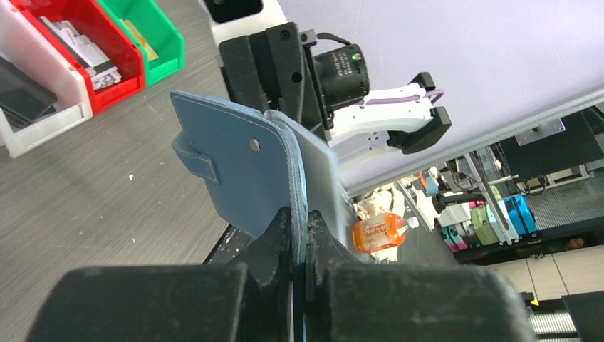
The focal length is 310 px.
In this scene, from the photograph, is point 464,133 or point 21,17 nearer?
point 21,17

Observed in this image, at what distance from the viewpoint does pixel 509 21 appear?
2.250 feet

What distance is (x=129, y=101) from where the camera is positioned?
557 mm

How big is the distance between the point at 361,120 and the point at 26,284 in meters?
0.456

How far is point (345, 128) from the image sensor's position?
40.2 cm

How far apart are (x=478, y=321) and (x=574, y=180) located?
19.084ft

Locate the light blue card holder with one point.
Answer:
(238, 171)

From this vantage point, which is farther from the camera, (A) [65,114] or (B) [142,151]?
(B) [142,151]

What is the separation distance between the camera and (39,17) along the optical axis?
1.525 ft

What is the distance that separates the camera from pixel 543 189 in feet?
14.849

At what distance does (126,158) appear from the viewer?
0.515m

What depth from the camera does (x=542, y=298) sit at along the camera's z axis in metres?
3.768

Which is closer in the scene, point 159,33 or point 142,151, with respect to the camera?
point 142,151

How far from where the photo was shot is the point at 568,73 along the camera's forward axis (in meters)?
0.710

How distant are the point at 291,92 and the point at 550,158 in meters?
1.004

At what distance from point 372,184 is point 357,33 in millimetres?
474

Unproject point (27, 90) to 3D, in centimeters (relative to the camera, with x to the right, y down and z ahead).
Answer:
(-37.4, -11.3, 41.5)

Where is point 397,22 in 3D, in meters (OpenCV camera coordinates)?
(0.234, -0.369, 0.749)
